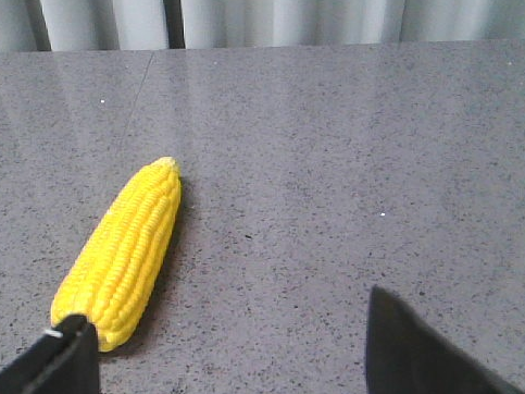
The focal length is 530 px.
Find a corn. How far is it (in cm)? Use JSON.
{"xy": [105, 287], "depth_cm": 30.3}
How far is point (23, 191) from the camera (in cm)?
45.5
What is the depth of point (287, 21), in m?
0.666
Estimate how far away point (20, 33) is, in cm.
69.7
